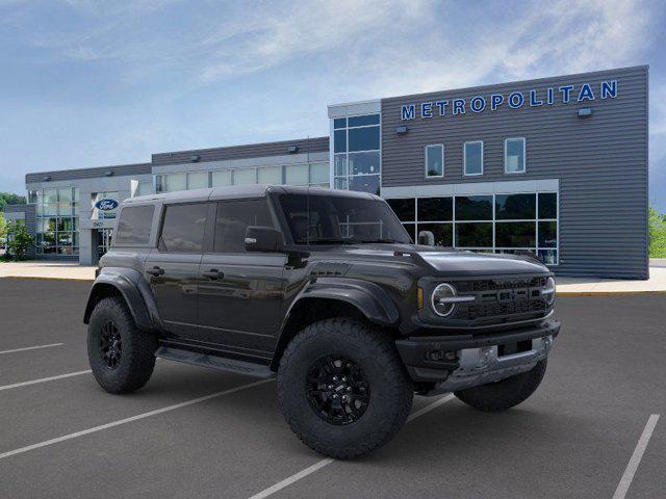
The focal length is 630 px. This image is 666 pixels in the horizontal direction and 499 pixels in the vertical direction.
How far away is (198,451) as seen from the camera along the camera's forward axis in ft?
15.1

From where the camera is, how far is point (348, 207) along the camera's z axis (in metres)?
5.89

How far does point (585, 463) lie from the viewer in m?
4.40

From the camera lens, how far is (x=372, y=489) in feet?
12.9

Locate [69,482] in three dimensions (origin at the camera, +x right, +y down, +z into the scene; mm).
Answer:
(-1682, 1489, 3990)

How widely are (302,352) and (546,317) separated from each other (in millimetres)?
2086

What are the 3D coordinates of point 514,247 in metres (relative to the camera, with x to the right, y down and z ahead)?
(7.26, -0.06, 25.03)

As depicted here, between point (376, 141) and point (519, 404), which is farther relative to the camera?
point (376, 141)

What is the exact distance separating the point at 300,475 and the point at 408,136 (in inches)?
958

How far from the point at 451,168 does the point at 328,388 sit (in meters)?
23.1

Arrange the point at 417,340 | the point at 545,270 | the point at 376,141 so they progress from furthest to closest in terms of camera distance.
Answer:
the point at 376,141 → the point at 545,270 → the point at 417,340

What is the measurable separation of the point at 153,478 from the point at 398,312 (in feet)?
6.36

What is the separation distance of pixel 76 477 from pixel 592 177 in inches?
917

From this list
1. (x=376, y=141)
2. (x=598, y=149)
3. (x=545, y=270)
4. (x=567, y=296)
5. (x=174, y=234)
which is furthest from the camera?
(x=376, y=141)

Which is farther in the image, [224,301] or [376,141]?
[376,141]

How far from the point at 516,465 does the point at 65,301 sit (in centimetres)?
1469

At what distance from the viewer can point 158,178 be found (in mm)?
38625

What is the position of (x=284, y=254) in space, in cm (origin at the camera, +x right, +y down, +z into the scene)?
(-39, 4, 500)

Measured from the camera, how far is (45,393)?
21.0ft

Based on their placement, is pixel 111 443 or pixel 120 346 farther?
pixel 120 346

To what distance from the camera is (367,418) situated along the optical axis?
14.0 feet

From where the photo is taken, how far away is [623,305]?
1526cm

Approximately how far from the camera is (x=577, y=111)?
24078mm
